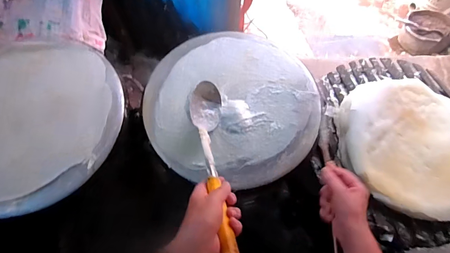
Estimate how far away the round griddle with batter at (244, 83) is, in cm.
65.4
